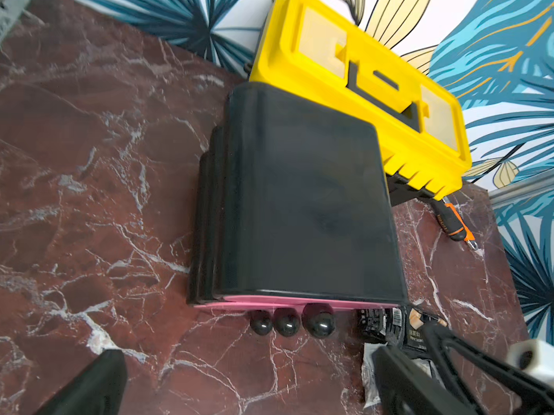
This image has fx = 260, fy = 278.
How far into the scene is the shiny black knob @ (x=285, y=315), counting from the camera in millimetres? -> around 283 mm
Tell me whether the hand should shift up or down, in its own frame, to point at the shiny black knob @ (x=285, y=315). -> down
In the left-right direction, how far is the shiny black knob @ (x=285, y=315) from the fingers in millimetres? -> right 39 mm
